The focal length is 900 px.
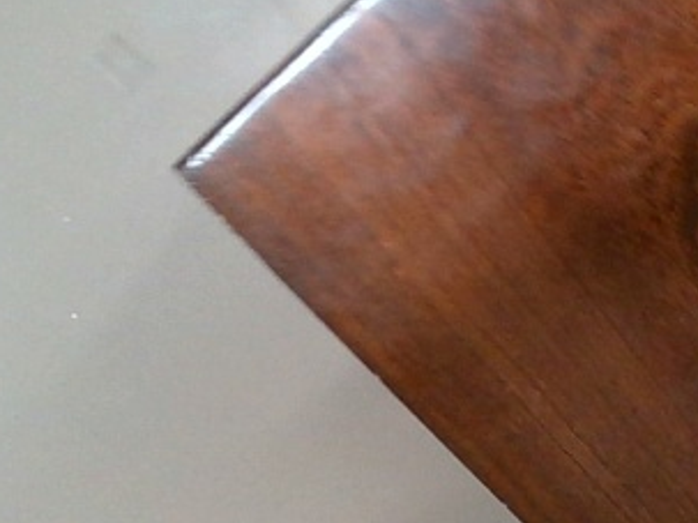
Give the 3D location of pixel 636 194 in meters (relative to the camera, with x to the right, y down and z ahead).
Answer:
(0.108, -0.025, 0.325)

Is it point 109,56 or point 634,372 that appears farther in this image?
point 109,56

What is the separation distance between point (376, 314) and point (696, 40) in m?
0.157

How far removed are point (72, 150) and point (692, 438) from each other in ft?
1.315

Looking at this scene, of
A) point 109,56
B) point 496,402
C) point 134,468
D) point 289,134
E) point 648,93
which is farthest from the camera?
point 134,468

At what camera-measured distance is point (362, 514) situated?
62.2cm

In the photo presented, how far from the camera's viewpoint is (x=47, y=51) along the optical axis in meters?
0.553

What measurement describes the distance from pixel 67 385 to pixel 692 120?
1.489ft

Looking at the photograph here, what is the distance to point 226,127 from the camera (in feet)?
1.113

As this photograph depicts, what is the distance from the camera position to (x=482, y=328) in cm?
34.8

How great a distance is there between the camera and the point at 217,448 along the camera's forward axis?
0.620 meters

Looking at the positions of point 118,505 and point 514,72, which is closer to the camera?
point 514,72

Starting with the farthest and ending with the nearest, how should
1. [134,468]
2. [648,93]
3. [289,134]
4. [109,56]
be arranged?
[134,468]
[109,56]
[289,134]
[648,93]

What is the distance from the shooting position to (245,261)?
0.578 meters

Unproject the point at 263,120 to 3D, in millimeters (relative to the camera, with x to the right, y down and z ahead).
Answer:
(-30, -51, 335)

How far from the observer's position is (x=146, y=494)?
637 millimetres

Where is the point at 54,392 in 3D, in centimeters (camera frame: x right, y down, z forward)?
(-19.2, 8.7, 62.2)

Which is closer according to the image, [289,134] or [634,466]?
[289,134]

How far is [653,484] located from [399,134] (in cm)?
18.0

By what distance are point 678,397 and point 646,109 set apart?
0.118 meters

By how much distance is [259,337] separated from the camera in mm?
592

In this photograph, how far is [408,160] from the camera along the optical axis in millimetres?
332

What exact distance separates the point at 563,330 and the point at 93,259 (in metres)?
0.347
